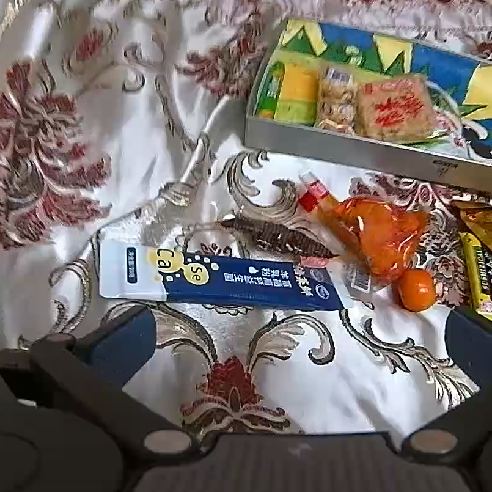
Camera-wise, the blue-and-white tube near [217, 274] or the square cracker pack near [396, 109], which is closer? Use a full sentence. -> Checking the blue-and-white tube near [217, 274] against the square cracker pack near [396, 109], the one with less depth is the blue-and-white tube.
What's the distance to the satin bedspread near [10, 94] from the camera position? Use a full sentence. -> From the lens, the satin bedspread near [10, 94] is about 26.8 cm away.
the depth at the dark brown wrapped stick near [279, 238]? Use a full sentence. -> From the lens, the dark brown wrapped stick near [279, 238] is about 33.9 cm away.
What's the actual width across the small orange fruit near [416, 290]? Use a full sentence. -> The small orange fruit near [416, 290] measures 3.1 cm across.
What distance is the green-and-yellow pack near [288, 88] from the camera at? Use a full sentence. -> The z-distance from the camera to the green-and-yellow pack near [288, 88] is 49.1 cm.
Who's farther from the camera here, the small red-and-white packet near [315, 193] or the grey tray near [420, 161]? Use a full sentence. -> Of the pair the small red-and-white packet near [315, 193] and the grey tray near [420, 161], the one farther out is the grey tray.
